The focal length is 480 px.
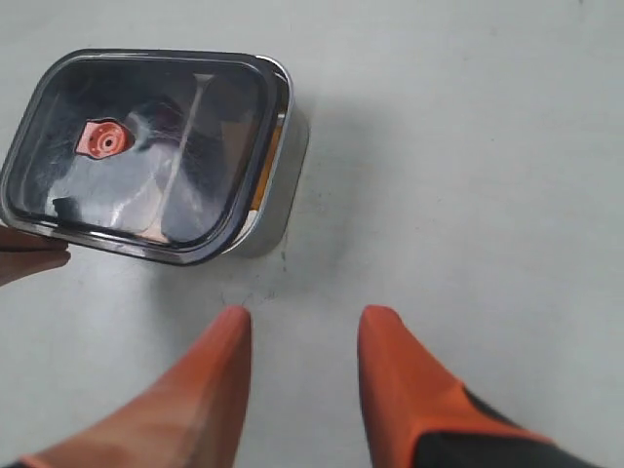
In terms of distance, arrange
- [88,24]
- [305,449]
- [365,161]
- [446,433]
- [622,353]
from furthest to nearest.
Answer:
[88,24]
[365,161]
[305,449]
[622,353]
[446,433]

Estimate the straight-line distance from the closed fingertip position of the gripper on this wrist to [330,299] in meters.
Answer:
0.218

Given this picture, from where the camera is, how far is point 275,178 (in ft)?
1.097

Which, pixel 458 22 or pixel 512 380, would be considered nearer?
pixel 512 380

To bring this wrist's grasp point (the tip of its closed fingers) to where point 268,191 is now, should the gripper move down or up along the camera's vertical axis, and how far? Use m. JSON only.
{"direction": "up", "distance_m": 0.046}

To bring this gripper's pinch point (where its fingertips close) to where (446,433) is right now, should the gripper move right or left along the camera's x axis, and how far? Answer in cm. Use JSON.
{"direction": "right", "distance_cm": 1.9}

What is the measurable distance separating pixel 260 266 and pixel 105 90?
17.0 centimetres

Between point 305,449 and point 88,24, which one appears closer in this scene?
point 305,449

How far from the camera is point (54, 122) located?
0.355m

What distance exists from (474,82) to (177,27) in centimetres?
29.4

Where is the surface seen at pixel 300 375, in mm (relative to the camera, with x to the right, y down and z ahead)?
(-6, 110, 327)

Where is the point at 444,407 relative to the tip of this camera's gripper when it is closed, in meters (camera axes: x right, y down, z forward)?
(0.021, -0.002, -0.045)

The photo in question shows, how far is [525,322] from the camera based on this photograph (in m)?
0.288

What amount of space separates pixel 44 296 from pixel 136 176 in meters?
0.200

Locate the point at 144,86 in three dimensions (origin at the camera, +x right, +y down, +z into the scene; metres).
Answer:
(-0.116, -0.089, 0.338)

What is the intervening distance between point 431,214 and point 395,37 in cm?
15.0

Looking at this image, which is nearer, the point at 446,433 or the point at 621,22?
the point at 446,433

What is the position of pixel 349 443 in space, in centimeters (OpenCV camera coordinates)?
(2.5, 14.3, 30.2)

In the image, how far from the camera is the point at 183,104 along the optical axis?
321 mm

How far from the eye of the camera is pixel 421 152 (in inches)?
13.54

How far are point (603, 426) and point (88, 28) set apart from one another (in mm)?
575

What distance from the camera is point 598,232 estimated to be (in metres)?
0.288

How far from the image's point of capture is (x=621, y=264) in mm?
279

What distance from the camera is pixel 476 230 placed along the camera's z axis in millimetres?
314

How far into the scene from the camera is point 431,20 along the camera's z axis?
0.373m

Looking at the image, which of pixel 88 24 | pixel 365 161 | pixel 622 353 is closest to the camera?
pixel 622 353

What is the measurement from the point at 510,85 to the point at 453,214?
10.0 cm
